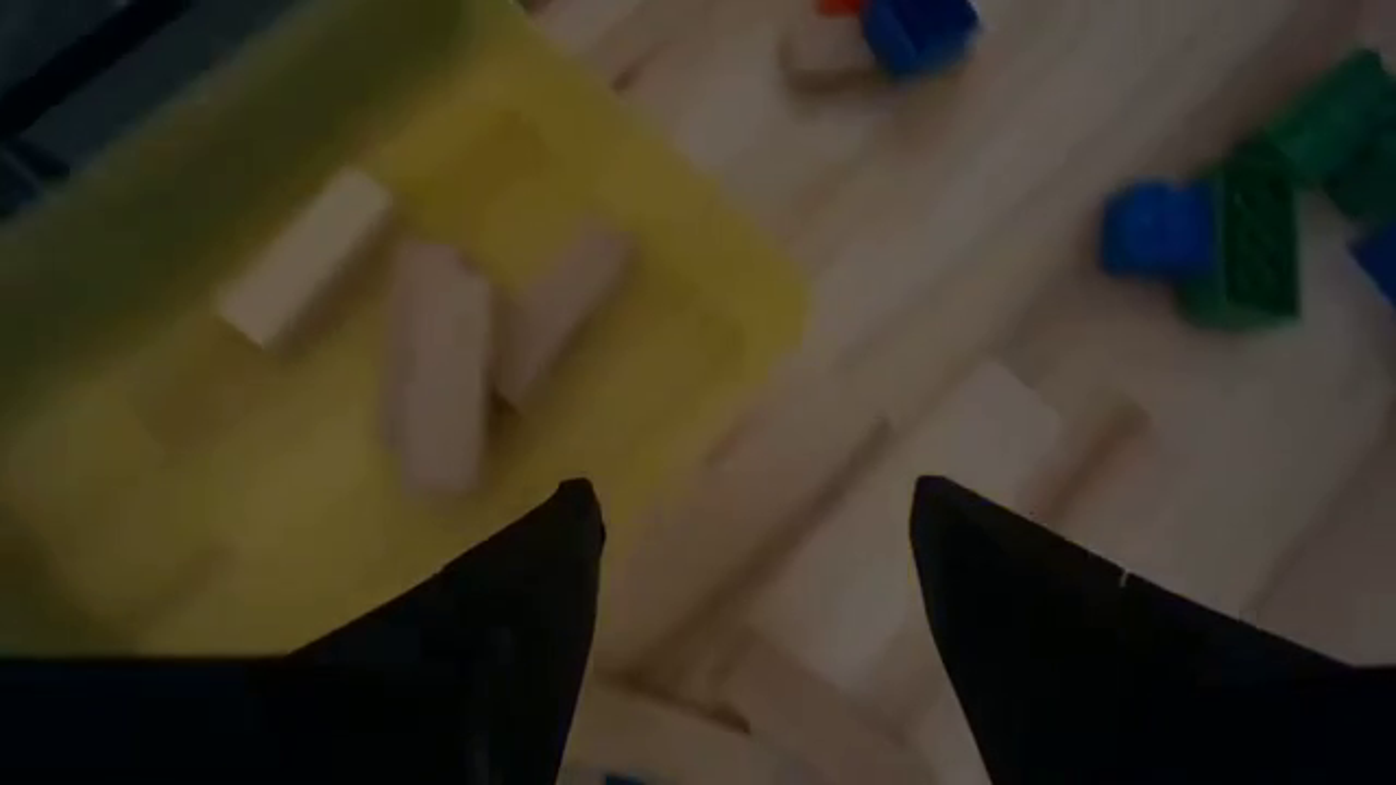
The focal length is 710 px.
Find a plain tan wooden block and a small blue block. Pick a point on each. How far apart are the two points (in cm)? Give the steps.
Plain tan wooden block: pixel (439, 363), depth ≈ 24.6 cm
Small blue block: pixel (1161, 219), depth ≈ 27.2 cm
Gap in the image plane ≈ 27.6 cm
Depth gap = 27.2 - 24.6 = 2.6 cm
Distance = √(gap in the image plane² + depth gap²) = √(27.6² + 2.6²) = 27.7 cm
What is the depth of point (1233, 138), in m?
0.304
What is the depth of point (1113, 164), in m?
0.299
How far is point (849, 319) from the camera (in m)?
0.279
